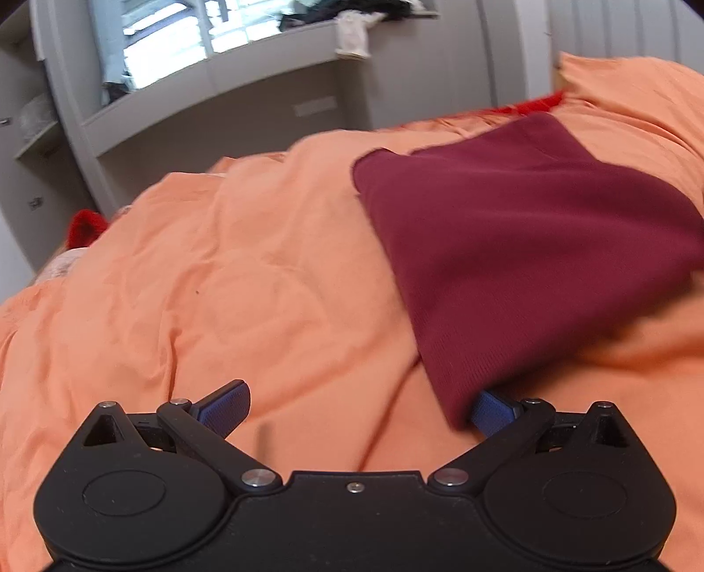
- Say the depth of the maroon garment at pixel (519, 247).
- 15.7cm from the camera.
- Does the point at (190, 188) appear deeper in the image than the point at (418, 75)? Return a boolean.
- false
- which one closer to camera, the point at (261, 384) or the point at (593, 384)?
- The point at (593, 384) is closer.
- From where this photo was taken, how far away is the point at (251, 144)?
- Around 182.1cm.
- The maroon garment at pixel (519, 247) from the point at (261, 384), distance?
- I get 17.3cm.
- Guess how far the point at (269, 460) is from the lens.
- Roughly 15.0cm from the viewpoint.
- In the actual world, the point at (269, 460) is how far from the point at (251, 144)?
- Just about 209.4cm.
